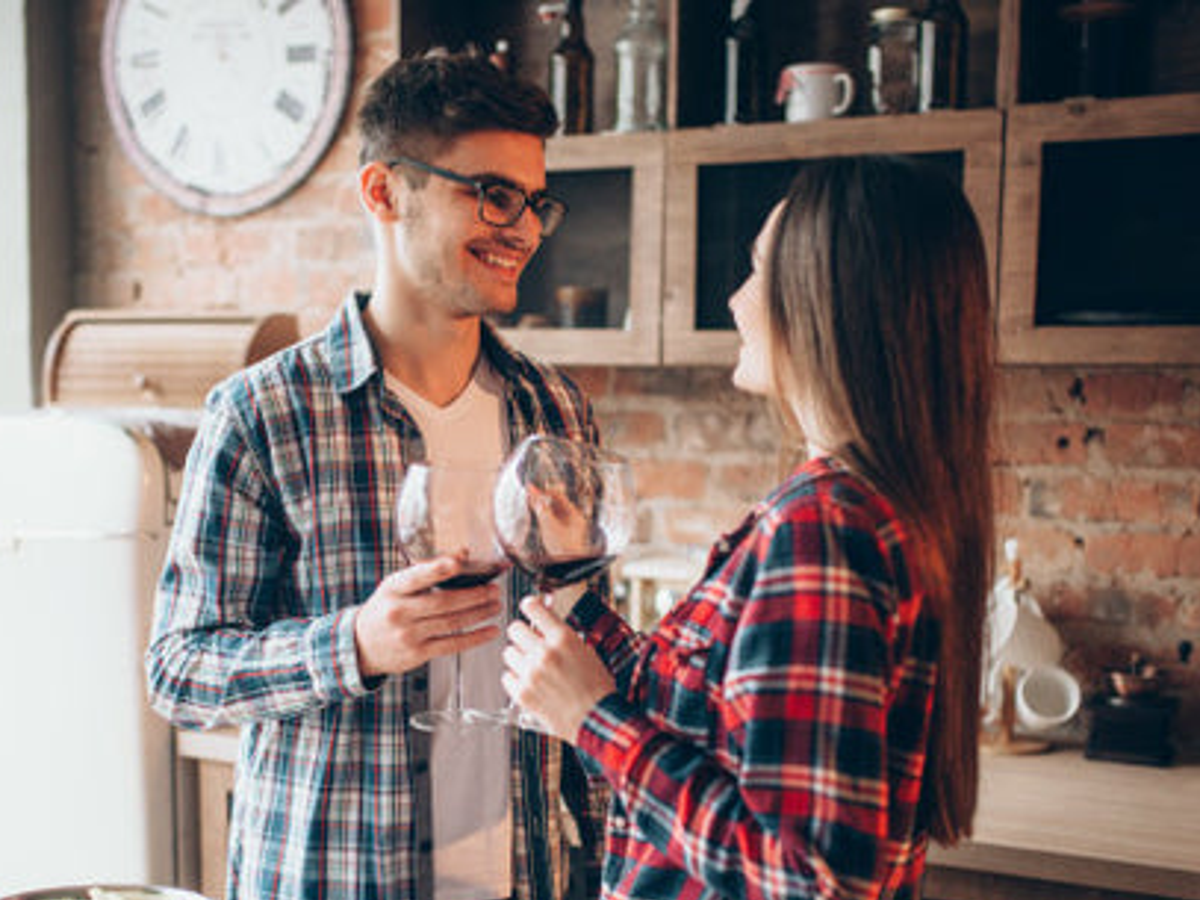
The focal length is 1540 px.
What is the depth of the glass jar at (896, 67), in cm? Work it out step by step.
Edges: (893, 6), (892, 114)
Real size ≈ 18.4 cm
Size in pixels = √((893 - 892)² + (114 - 6)²) = 108 px
Distance from the camera = focal length × real size / size in pixels = 1540 × 18.4 / 108 = 262.4 cm
